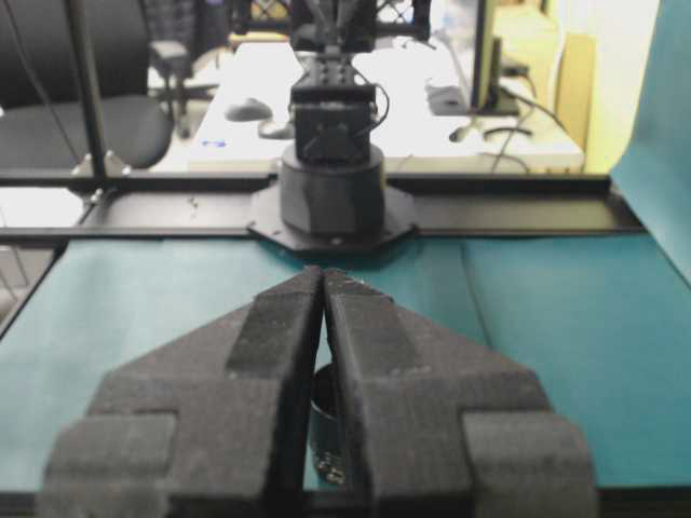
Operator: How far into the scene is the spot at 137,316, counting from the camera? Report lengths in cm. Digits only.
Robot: 53.1
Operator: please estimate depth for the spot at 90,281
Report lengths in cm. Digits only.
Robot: 57.6
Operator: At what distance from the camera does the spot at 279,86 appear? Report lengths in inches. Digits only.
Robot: 51.9
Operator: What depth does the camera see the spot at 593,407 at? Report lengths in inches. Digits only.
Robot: 17.4
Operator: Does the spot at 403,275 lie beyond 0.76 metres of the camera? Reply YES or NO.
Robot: NO
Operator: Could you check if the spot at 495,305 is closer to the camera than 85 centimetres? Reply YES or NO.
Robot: YES
